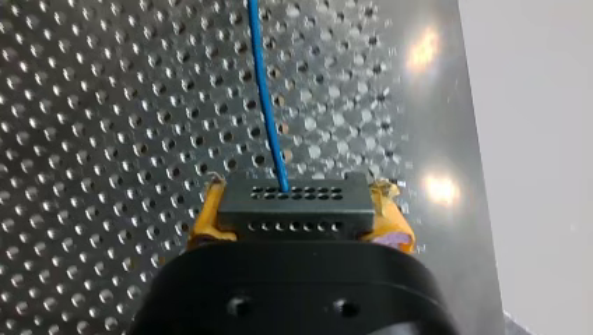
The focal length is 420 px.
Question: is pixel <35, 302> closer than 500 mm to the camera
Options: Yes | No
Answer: Yes

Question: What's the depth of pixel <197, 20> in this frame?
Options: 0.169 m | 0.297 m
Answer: 0.297 m

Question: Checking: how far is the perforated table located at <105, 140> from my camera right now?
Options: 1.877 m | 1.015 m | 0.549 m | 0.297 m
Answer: 0.297 m

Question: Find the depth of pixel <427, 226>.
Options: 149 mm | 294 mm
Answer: 294 mm

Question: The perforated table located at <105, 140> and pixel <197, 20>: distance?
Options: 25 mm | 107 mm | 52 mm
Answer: 107 mm

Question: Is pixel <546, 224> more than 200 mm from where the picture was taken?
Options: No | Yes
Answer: Yes

